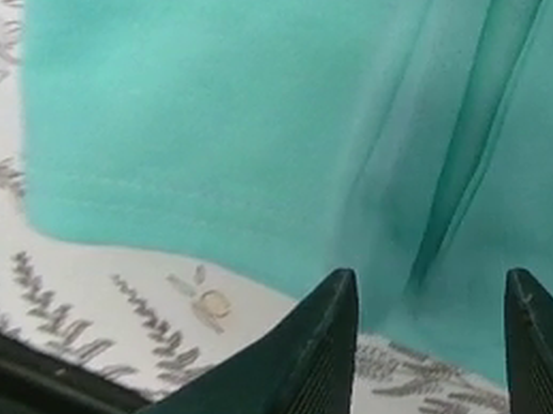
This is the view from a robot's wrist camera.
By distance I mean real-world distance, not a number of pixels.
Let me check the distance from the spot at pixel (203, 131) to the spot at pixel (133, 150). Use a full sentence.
Taking depth into account, the spot at pixel (203, 131) and the spot at pixel (133, 150) are 1.8 centimeters apart.
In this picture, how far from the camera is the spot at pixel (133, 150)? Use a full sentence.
The camera sees the spot at pixel (133, 150) at a depth of 19.9 centimeters.
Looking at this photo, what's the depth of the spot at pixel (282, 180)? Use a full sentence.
The photo places the spot at pixel (282, 180) at a depth of 18.9 centimeters.
